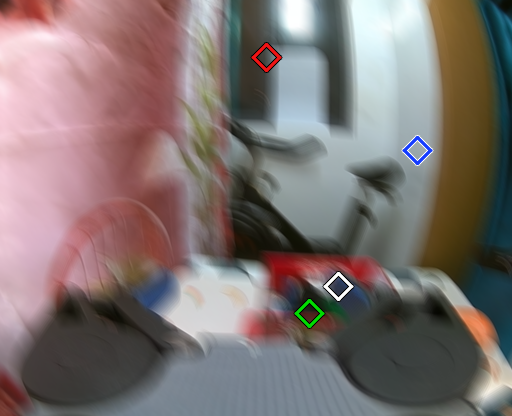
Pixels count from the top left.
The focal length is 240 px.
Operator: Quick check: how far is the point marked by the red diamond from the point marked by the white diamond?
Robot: 162.8 cm
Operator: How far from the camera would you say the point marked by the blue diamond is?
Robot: 90.0 cm
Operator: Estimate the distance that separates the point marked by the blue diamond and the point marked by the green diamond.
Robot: 93.8 cm
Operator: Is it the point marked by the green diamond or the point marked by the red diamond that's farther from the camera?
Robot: the point marked by the red diamond
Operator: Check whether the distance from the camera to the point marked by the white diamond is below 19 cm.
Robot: yes
